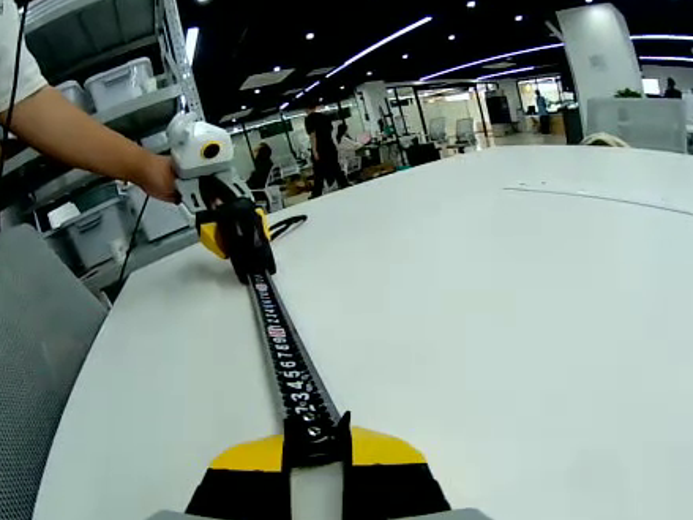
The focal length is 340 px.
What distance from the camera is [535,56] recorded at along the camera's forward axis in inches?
178.45

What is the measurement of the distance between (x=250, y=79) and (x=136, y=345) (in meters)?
5.651

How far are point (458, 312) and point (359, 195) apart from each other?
20.35 inches

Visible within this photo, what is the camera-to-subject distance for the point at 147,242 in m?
1.192

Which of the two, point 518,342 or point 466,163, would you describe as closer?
point 518,342

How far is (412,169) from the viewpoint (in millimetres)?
873

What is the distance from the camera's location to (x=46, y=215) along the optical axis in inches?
81.56

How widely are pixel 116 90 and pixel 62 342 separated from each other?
122.0 cm

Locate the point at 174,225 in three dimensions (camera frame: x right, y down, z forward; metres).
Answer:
(-0.692, -0.148, 1.225)

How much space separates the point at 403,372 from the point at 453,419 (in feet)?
0.136

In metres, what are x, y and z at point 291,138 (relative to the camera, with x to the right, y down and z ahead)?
(-0.922, -2.106, 5.462)

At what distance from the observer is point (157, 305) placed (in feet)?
1.147

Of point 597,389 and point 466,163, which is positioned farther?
point 466,163

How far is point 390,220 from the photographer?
429 millimetres

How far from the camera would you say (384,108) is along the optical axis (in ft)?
17.492

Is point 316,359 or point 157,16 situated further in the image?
point 157,16

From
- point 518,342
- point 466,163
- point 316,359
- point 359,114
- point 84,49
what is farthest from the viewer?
point 359,114

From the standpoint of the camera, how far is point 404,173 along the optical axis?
84.2 centimetres

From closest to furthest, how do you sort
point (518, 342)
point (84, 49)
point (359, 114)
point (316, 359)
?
point (518, 342), point (316, 359), point (84, 49), point (359, 114)

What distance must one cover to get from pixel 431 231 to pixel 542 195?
184 mm

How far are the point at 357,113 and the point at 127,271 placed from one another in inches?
209.37

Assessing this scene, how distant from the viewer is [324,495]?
10.0 centimetres

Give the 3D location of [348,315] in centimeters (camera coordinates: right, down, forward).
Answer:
(0.1, 3.8, 22.7)
